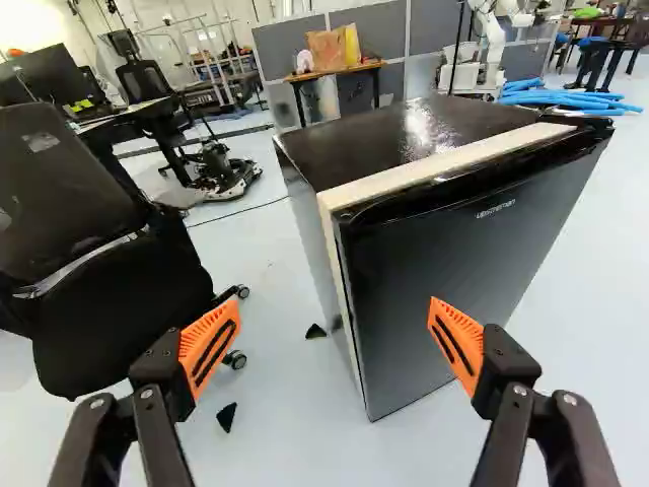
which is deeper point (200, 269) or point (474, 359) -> point (200, 269)
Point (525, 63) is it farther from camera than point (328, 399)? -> Yes.
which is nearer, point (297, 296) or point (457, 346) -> point (457, 346)
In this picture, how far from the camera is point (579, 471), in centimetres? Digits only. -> 7.6
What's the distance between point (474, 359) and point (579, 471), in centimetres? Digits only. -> 5.3
